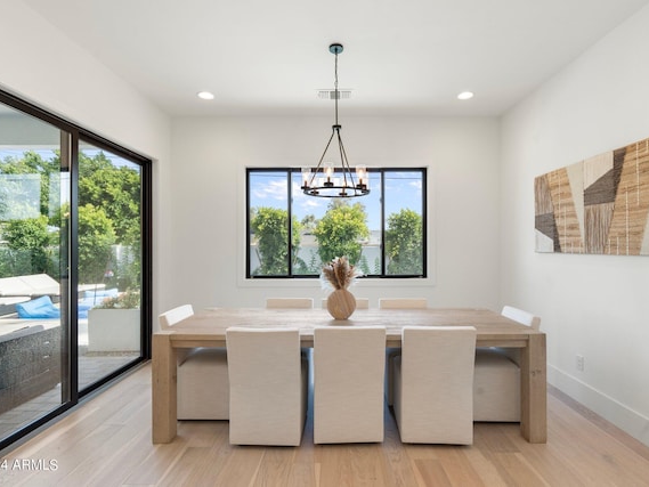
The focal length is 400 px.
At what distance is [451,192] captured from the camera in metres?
4.69

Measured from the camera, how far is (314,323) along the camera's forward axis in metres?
2.86

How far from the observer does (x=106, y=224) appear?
3.70 meters

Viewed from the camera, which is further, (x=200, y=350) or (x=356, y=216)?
(x=356, y=216)

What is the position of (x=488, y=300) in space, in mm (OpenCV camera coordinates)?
(1955, 677, 4648)

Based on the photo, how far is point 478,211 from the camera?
15.3 feet

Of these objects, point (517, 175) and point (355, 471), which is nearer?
point (355, 471)

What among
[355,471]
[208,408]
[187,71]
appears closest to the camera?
[355,471]

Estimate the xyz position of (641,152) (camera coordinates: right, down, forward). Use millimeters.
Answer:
(2017, -581, 2446)

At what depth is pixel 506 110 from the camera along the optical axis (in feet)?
14.5

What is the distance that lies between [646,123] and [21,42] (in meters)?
3.95

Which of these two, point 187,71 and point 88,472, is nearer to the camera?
point 88,472

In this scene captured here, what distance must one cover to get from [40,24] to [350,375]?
3.06 metres

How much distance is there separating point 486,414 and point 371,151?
10.1 feet

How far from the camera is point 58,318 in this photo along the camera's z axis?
3032mm

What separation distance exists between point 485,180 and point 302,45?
9.05 feet

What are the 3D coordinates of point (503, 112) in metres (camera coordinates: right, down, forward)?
(2.07, -1.51, 4.50)

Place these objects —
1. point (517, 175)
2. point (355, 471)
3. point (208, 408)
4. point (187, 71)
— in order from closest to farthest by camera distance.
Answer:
point (355, 471), point (208, 408), point (187, 71), point (517, 175)

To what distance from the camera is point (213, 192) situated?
188 inches

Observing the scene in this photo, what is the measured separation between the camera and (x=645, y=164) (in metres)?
2.42

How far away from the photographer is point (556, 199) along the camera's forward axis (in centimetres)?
340

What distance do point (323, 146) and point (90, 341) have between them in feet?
10.0

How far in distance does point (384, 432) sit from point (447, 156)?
3.25m
